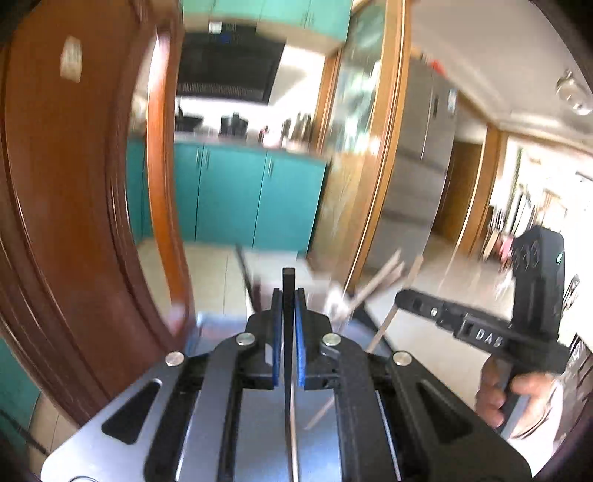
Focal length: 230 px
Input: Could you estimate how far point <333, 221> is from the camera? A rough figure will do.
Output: 1.41 m
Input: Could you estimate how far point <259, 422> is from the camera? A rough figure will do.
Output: 0.26 m
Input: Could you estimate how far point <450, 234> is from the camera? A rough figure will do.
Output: 3.59 m
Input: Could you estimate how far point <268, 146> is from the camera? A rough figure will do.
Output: 1.45 m
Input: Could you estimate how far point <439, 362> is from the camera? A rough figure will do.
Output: 0.98 m
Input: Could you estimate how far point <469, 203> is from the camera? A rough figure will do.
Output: 3.14 m
